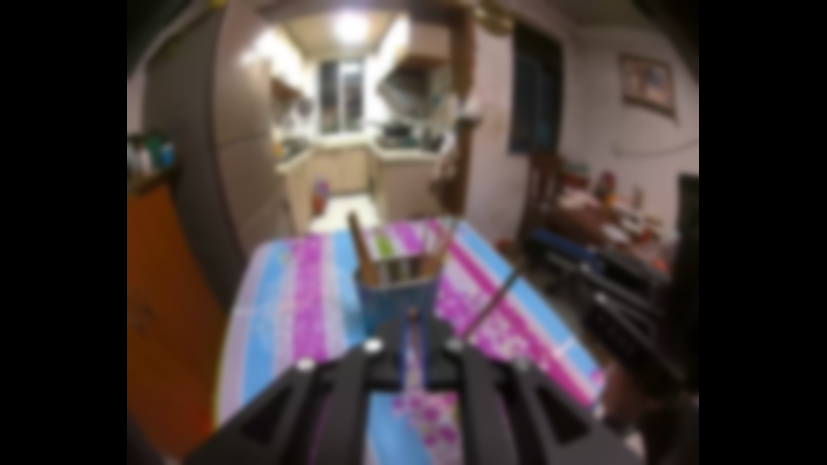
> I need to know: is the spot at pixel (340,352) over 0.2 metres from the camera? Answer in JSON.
{"estimate": true}
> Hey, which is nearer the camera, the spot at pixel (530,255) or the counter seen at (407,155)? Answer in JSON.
{"estimate": "spot at pixel (530,255)"}
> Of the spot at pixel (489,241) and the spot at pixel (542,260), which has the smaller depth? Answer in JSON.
{"estimate": "spot at pixel (542,260)"}
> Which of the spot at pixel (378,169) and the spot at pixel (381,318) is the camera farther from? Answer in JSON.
{"estimate": "spot at pixel (378,169)"}
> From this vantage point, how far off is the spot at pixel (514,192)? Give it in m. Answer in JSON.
{"estimate_m": 1.810}
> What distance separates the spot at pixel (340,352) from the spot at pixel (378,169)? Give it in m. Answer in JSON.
{"estimate_m": 1.903}
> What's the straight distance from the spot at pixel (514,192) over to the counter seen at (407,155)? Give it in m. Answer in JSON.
{"estimate_m": 1.006}
